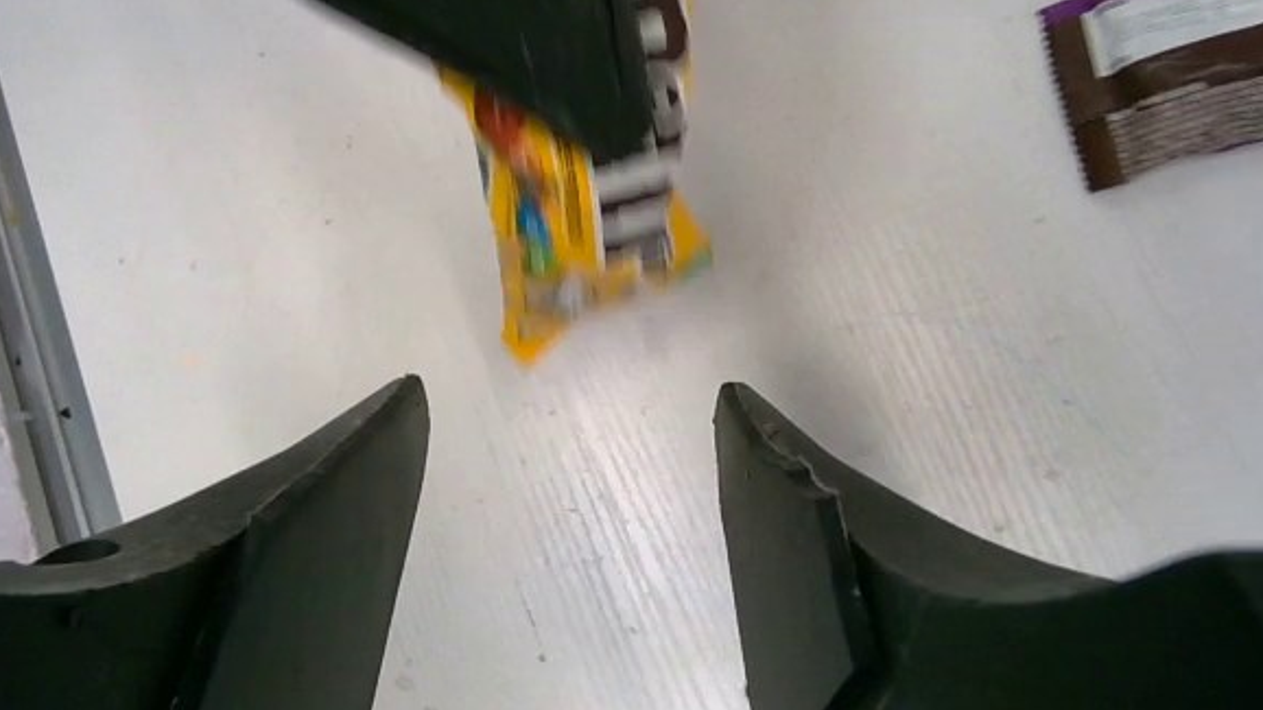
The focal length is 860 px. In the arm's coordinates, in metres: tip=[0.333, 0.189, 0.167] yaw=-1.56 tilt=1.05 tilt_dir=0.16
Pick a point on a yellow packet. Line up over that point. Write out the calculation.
Yellow packet: at (588, 234)
Going straight down, the gripper lands at: (696, 420)
Offset right in the image: about -0.005 m
Offset up in the image: about 0.036 m
Image right, in the arm's axes = (cos(yaw), sin(yaw)) = (cos(-1.56), sin(-1.56)) = (0.011, -1.000)
Image up, in the arm's axes = (-sin(yaw), cos(yaw)) = (1.000, 0.011)
Move = offset right * image right + offset up * image up = -0.005 * (0.011, -1.000) + 0.036 * (1.000, 0.011) = (0.036, 0.005) m
New position = tip + move = (0.333, 0.189) + (0.036, 0.005) = (0.369, 0.194) m
Distance to move = sqrt(0.036^2 + 0.005^2) = 0.036 m
Lined up already (within 0.02 m)? 0.036 >= 0.02, so no
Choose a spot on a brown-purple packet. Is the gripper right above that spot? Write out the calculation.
Brown-purple packet: at (1176, 71)
Going straight down, the gripper lands at: (696, 420)
Offset right in the image: about 0.146 m
Offset up in the image: about 0.101 m
Image right, in the arm's axes = (cos(yaw), sin(yaw)) = (cos(-1.56), sin(-1.56)) = (0.011, -1.000)
Image up, in the arm's axes = (-sin(yaw), cos(yaw)) = (1.000, 0.011)
Move = offset right * image right + offset up * image up = 0.146 * (0.011, -1.000) + 0.101 * (1.000, 0.011) = (0.103, -0.145) m
New position = tip + move = (0.333, 0.189) + (0.103, -0.145) = (0.436, 0.044) m
Distance to move = sqrt(0.103^2 + (-0.145)^2) = 0.178 m
Lined up (within 0.02 m)? 0.178 >= 0.02, so no
